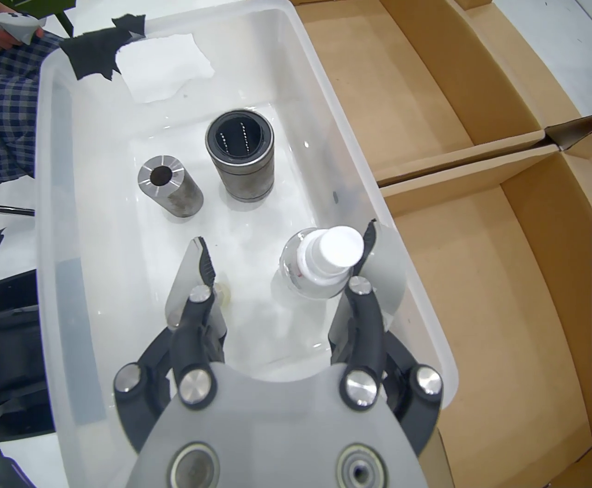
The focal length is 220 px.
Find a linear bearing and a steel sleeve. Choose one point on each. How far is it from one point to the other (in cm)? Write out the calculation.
Linear bearing: at (243, 157), depth ≈ 16.3 cm
Steel sleeve: at (172, 186), depth ≈ 17.5 cm
Gap in the image plane ≈ 6.2 cm
Depth gap = 17.5 − 16.3 = 1.2 cm
Total distance = √(gap in the image plane² + depth gap²) = √(6.2² + 1.2²) = 6.3 cm
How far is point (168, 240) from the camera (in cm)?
21.6
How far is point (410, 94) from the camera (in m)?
0.264
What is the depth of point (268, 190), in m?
0.218
